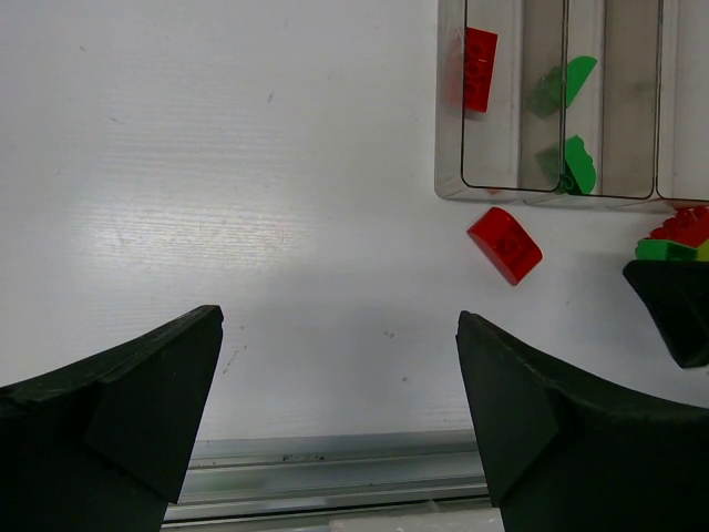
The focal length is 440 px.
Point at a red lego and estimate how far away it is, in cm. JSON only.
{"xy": [499, 233], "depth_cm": 35.0}
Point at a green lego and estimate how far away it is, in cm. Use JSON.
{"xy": [650, 249], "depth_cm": 37.9}
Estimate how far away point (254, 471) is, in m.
0.345
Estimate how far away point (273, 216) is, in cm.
34.2
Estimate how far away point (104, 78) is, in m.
0.322
